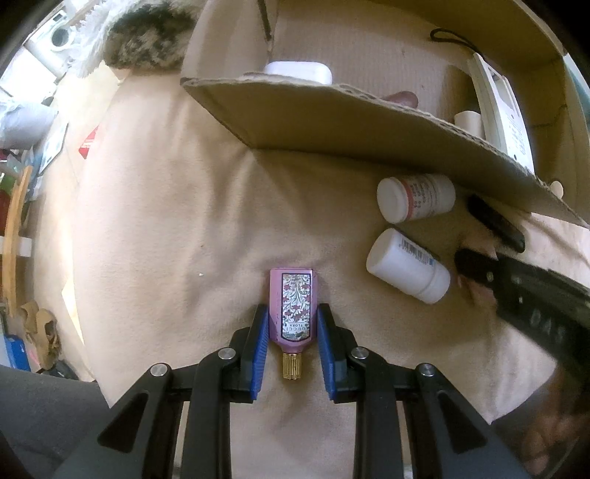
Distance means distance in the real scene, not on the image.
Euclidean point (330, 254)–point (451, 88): 18 cm
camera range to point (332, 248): 12 cm
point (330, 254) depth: 12 cm
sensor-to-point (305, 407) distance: 11 cm
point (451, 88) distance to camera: 12 cm
